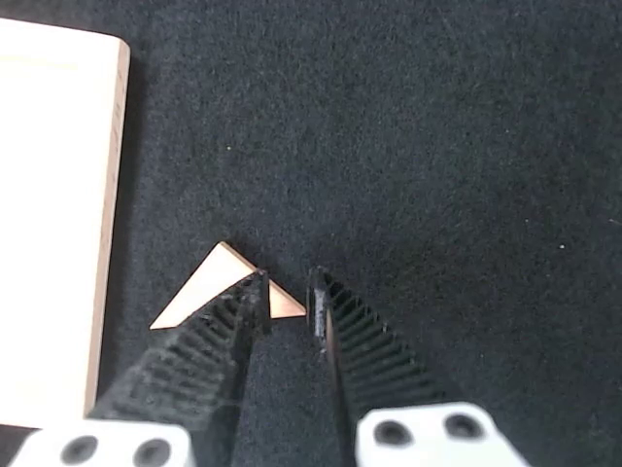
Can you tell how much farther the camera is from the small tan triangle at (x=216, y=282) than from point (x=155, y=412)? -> Approximately 59mm.
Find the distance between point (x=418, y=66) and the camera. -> Approximately 147mm.
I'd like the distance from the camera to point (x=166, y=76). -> Approximately 144mm.
